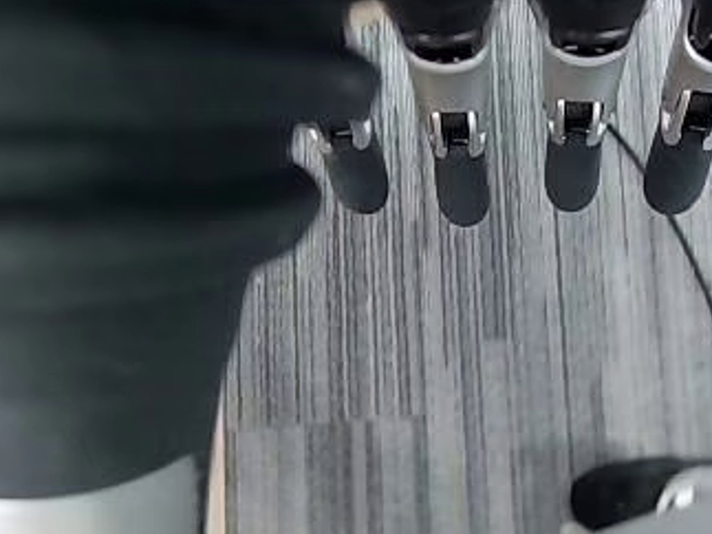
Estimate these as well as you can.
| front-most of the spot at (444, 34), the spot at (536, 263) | The spot at (444, 34). |
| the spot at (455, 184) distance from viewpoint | 7.7 inches. |
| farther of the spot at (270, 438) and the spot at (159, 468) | The spot at (270, 438). |
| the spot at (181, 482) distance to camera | 3.0 inches. |
